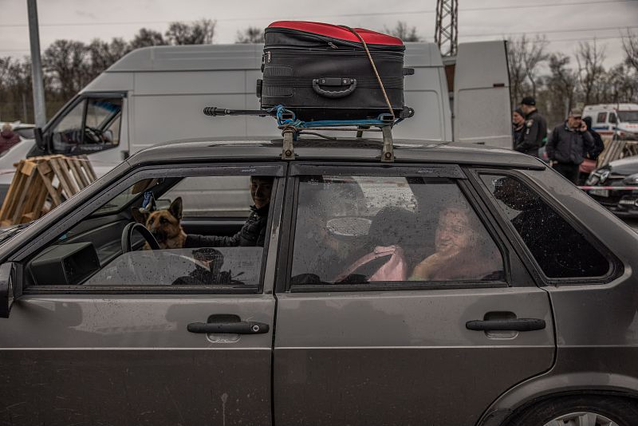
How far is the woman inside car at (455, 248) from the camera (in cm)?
224.2
